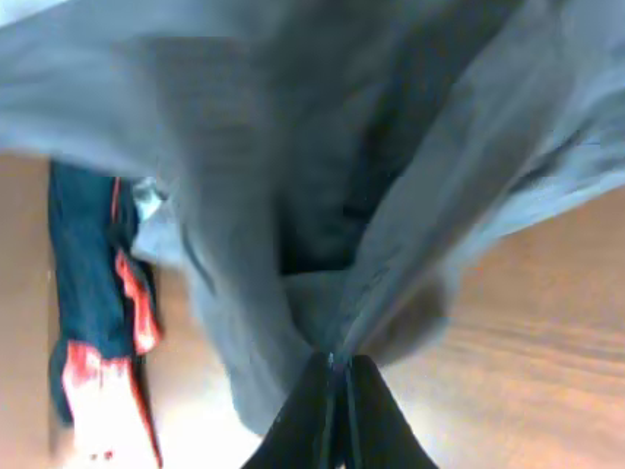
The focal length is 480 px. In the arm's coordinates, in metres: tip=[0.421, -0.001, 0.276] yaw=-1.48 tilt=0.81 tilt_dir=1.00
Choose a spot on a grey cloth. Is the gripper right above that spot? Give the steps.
Grey cloth: pixel (374, 101)
Going straight down, the gripper lands at: (614, 268)
Error right in the picture ≈ -0.144 m
Error up in the picture ≈ 0.121 m
Picture right, in the arm's axes = (cos(yaw), sin(yaw)) = (cos(-1.48), sin(-1.48)) = (0.091, -0.996)
Picture up, in the arm's axes = (-sin(yaw), cos(yaw)) = (0.996, 0.091)
Move = error right × picture right + error up × picture up = -0.144 × (0.091, -0.996) + 0.121 × (0.996, 0.091) = (0.107, 0.154) m
Goal = tip + move = (0.421, -0.001) + (0.107, 0.154) = (0.528, 0.153) m
Distance to move = √(0.107² + 0.154²) = 0.188 m
Lined up (within 0.02 m)? 0.188 ≥ 0.02, so no
